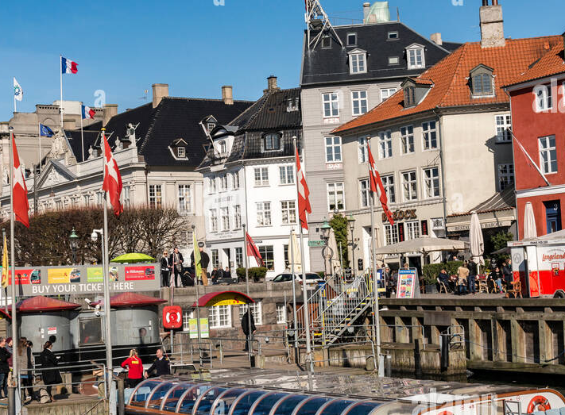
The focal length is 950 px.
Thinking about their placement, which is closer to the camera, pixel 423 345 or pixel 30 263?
pixel 423 345

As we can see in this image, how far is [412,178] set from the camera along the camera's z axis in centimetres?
6179

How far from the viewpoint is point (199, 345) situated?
110 ft

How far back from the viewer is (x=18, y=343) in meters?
31.9

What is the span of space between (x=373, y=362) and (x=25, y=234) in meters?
41.7

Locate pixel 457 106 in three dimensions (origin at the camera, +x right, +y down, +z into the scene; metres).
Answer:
(10.53, -6.08, 58.25)

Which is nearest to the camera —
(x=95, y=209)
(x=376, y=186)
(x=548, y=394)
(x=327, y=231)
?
(x=548, y=394)

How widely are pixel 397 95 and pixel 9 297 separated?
35977 millimetres

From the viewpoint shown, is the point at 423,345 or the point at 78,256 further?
the point at 78,256

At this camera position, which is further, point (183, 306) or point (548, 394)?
point (183, 306)

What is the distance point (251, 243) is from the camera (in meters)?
43.2

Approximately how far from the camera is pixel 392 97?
65.6 m

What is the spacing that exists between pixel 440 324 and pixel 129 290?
15.4 m

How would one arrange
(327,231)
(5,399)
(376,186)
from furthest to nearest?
(327,231) → (376,186) → (5,399)

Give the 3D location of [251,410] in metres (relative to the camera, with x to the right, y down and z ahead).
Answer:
(-0.79, 5.22, 24.10)

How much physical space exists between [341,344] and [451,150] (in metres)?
21.8

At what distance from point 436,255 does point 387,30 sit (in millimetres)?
22709

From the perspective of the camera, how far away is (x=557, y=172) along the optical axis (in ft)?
168

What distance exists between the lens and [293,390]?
80.0 ft

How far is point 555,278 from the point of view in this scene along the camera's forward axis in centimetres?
3902

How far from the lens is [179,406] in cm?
2621

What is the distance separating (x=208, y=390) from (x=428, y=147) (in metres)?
36.8

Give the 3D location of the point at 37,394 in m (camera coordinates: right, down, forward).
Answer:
(-7.58, 5.81, 28.74)
